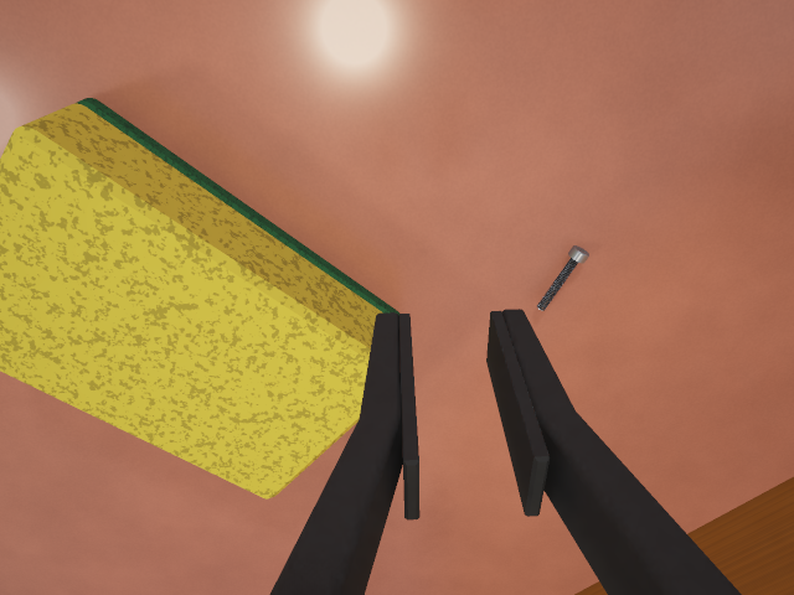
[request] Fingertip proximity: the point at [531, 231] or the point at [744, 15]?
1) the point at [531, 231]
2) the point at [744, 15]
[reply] 1
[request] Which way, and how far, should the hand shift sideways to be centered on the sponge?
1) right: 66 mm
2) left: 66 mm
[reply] 2
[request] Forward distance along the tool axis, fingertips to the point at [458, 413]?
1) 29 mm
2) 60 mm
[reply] 2
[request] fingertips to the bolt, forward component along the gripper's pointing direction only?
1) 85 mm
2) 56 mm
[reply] 2
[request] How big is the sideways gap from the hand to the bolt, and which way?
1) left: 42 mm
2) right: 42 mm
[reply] 2
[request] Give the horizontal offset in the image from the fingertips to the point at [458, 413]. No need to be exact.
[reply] Right: 13 mm.
